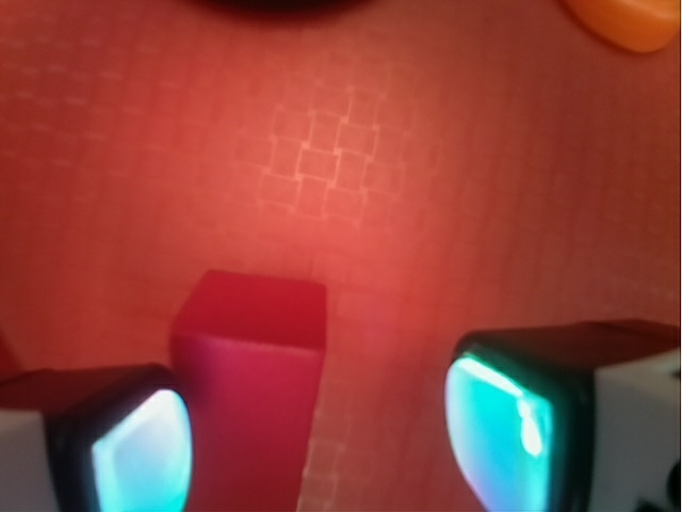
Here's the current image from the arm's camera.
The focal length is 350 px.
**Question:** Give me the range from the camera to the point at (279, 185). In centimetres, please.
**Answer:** 9.2

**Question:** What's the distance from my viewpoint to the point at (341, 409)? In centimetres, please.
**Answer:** 9.5

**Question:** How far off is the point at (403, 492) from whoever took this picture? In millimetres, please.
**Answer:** 96

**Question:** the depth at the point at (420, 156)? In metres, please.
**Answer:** 0.094

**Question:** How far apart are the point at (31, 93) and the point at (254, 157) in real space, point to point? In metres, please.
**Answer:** 0.066

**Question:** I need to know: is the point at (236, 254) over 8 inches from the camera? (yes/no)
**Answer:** no

